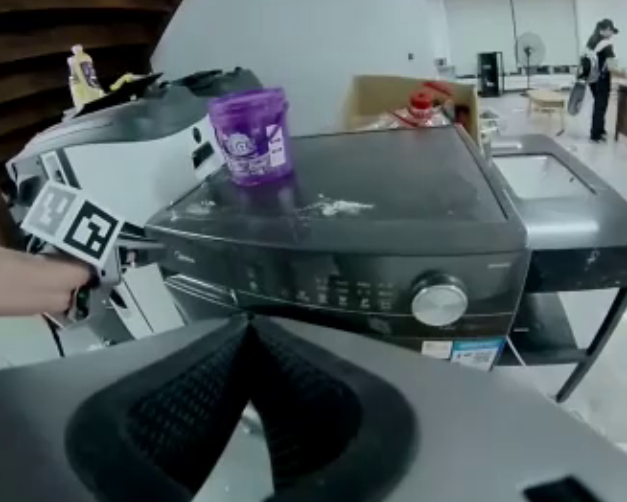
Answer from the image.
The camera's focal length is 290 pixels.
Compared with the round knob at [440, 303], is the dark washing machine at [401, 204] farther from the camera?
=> Yes
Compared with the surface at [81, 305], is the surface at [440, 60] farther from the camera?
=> Yes
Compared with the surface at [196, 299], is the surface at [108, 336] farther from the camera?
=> Yes
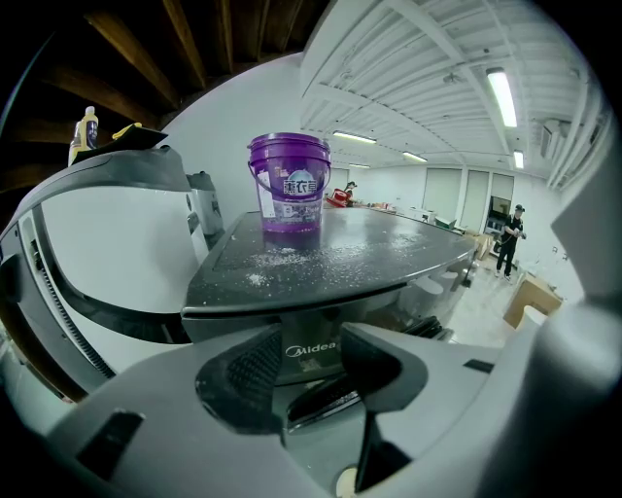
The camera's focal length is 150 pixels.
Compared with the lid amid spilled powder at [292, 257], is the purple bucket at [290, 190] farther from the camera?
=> Yes
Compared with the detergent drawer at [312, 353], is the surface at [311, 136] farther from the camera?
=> Yes
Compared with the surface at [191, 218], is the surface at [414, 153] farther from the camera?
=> Yes
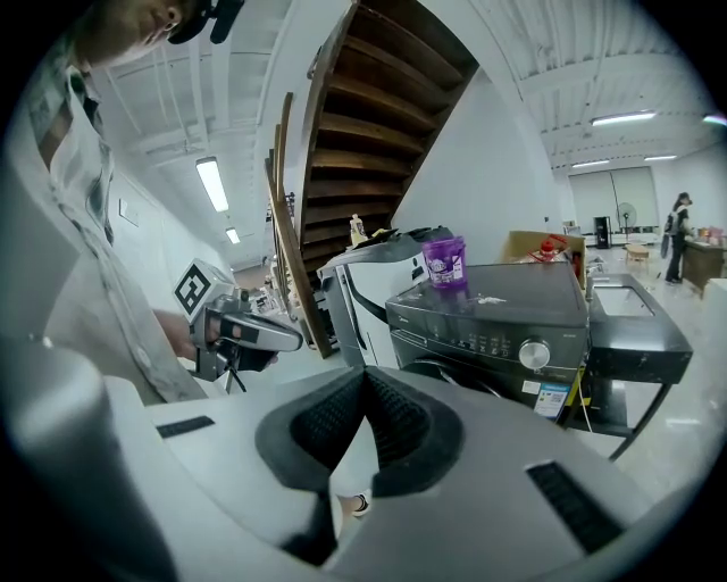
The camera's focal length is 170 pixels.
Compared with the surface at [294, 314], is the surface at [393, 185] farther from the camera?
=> No
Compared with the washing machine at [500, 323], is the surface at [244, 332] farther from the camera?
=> No
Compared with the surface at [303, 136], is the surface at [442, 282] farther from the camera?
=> No
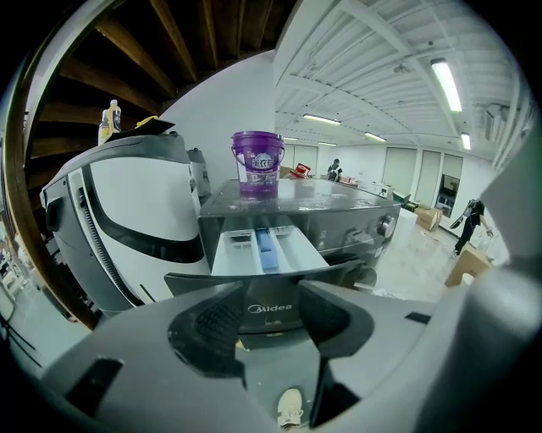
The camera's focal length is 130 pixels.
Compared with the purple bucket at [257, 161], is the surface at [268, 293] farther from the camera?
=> No
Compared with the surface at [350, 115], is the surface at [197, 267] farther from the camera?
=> No
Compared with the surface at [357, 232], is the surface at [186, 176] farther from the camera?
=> Yes
